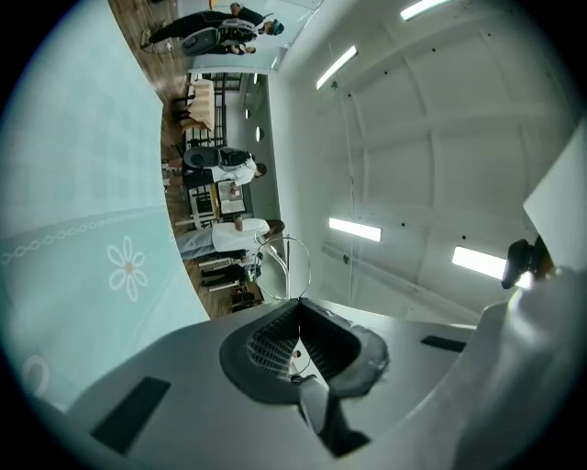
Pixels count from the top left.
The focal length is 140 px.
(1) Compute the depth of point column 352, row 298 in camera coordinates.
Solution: about 11.9 ft
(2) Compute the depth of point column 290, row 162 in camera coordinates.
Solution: about 11.7 ft
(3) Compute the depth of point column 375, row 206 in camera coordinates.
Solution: about 8.9 ft
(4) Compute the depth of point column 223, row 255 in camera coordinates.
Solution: about 8.9 ft
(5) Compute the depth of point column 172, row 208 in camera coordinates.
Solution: about 5.8 ft
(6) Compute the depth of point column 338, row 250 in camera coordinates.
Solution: about 12.7 ft
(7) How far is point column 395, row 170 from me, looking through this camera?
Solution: about 7.2 ft
